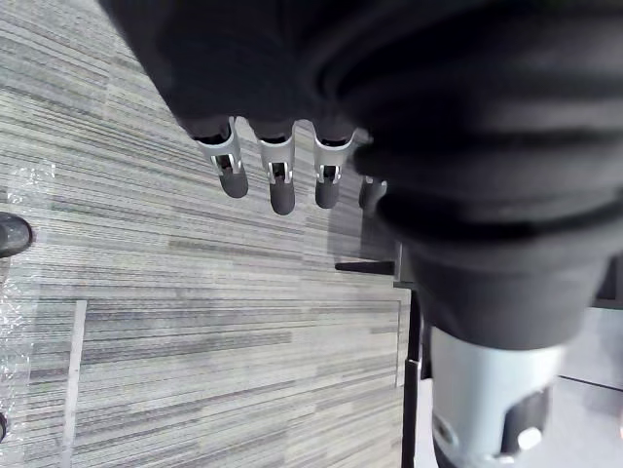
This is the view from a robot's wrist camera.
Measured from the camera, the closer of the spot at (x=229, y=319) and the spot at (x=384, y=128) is the spot at (x=384, y=128).
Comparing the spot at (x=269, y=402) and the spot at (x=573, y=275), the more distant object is the spot at (x=269, y=402).
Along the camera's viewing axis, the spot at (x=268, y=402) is 721 millimetres out.
